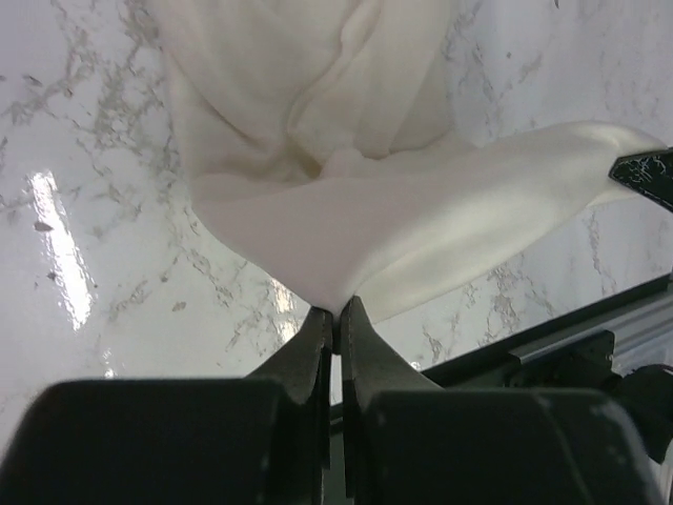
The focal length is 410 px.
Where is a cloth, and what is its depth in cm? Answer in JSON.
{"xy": [328, 167], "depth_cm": 31.5}
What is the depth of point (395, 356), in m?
0.091
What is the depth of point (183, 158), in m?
0.295
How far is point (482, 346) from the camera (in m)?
0.475
